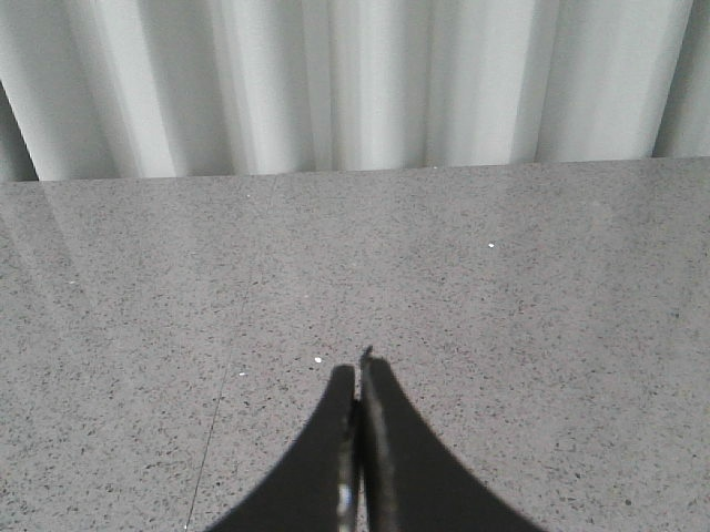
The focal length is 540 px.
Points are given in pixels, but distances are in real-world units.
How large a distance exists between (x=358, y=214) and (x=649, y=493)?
1.140 feet

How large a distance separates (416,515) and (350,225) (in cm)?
48.3

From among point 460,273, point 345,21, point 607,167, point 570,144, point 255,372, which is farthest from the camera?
point 570,144

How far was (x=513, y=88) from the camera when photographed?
0.609 m

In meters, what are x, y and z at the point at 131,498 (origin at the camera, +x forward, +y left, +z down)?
(0.311, 0.124, 0.138)

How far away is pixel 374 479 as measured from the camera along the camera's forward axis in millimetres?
85

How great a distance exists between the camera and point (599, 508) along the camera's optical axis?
297 mm

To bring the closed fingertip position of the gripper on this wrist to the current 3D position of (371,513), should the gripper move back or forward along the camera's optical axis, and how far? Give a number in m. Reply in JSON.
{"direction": "back", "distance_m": 0.022}

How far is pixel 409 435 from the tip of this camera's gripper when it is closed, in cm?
3.4

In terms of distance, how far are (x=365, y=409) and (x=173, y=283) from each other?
1.356ft

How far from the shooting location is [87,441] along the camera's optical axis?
343 millimetres

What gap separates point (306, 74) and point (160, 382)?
0.380 metres

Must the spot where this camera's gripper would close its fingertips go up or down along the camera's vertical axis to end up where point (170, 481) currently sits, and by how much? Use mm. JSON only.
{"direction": "down", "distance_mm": 100}

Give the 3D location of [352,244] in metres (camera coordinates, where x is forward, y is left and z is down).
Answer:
(0.515, -0.001, -0.008)

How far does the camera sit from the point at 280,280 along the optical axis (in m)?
0.473

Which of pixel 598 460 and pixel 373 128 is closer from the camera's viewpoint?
pixel 598 460

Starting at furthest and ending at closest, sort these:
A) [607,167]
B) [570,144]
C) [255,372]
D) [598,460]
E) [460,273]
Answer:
[570,144] → [607,167] → [460,273] → [255,372] → [598,460]

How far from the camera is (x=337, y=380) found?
0.103 m

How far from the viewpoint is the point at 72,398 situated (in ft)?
1.221

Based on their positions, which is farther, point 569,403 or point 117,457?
point 569,403

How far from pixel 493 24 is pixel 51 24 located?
0.459 metres

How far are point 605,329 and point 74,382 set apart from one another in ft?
1.260

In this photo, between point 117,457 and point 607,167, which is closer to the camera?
point 117,457

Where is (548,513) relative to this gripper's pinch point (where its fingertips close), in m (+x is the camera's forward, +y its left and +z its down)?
(0.179, -0.103, 0.108)

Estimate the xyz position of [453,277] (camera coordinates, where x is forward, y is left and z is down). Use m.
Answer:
(0.468, -0.087, 0.021)

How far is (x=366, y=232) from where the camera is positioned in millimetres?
532

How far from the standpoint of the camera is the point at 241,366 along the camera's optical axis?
0.390 m
